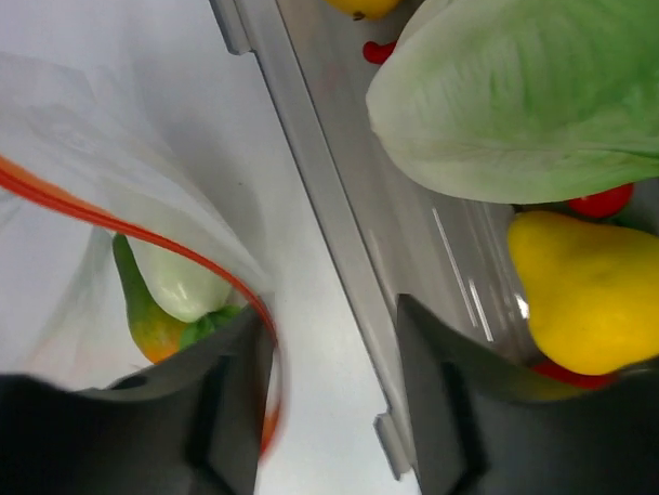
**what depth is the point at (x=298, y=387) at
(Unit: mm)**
334mm

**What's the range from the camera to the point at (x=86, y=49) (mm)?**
319mm

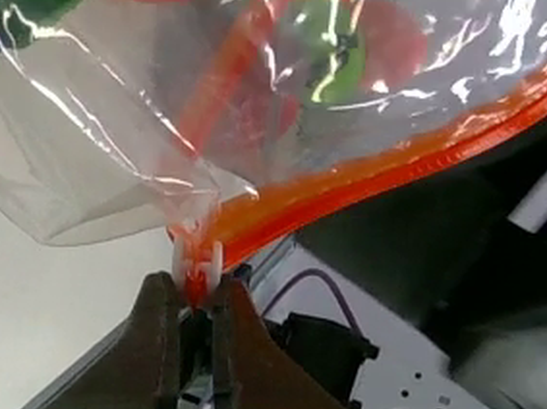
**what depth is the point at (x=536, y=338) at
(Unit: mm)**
185mm

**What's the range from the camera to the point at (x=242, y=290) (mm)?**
134mm

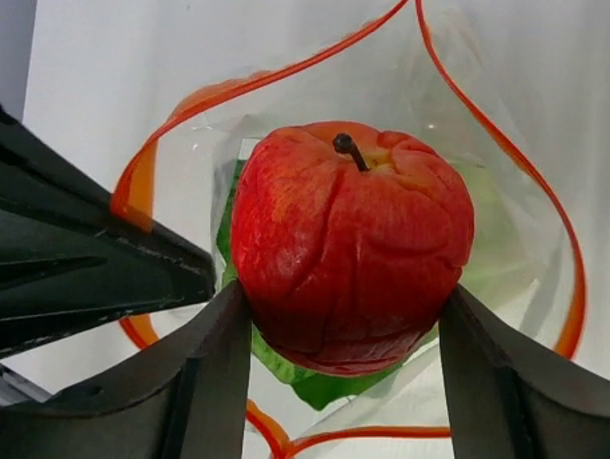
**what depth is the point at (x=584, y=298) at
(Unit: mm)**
302mm

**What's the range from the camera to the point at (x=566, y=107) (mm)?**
306mm

